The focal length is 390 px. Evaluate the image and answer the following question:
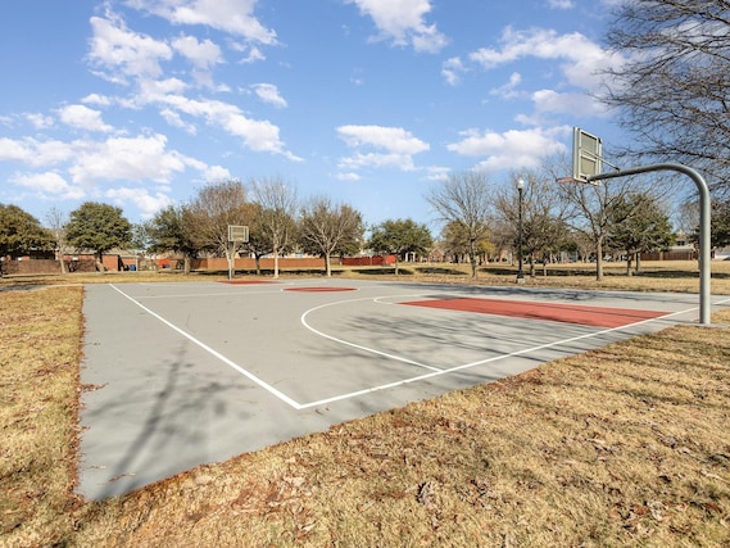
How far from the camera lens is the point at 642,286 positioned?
21365mm

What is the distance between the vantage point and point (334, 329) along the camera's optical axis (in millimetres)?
9306

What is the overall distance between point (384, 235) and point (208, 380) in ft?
148

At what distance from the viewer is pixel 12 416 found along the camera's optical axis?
4.11 metres

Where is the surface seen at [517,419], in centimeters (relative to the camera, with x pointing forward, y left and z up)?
(395, -153, -145)

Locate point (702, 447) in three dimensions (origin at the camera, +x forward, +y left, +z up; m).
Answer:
(3.34, -2.85, -1.46)

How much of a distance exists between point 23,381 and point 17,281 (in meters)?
34.9

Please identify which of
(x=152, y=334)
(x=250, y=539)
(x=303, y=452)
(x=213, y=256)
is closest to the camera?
(x=250, y=539)

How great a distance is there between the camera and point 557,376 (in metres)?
5.37

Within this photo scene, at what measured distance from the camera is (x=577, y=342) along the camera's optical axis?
25.5 ft

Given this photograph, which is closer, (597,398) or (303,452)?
(303,452)

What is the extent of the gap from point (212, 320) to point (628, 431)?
9.92 meters

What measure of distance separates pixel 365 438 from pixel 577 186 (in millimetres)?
30133

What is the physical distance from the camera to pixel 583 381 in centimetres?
513

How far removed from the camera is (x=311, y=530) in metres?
2.36

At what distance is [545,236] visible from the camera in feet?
112

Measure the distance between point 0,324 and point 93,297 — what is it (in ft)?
28.4

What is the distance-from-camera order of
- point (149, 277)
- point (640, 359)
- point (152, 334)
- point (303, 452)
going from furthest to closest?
point (149, 277) → point (152, 334) → point (640, 359) → point (303, 452)

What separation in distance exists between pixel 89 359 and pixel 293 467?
17.7 feet

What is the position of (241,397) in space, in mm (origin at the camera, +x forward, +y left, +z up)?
(4729, 1489, -1487)

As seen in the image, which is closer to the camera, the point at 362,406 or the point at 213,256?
the point at 362,406

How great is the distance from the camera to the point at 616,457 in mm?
3193
